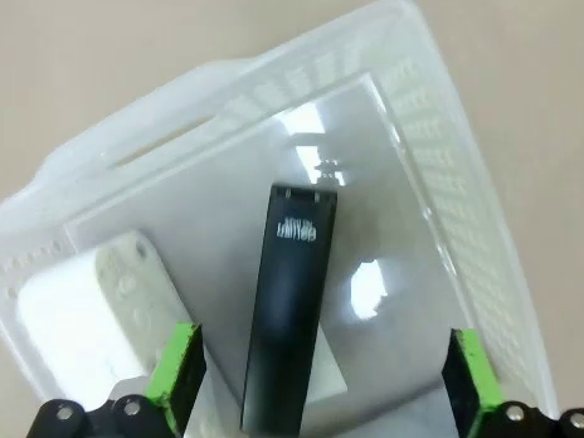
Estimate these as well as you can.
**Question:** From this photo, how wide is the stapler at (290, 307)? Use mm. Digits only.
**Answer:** 29

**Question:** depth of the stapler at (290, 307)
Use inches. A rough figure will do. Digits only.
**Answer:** 8

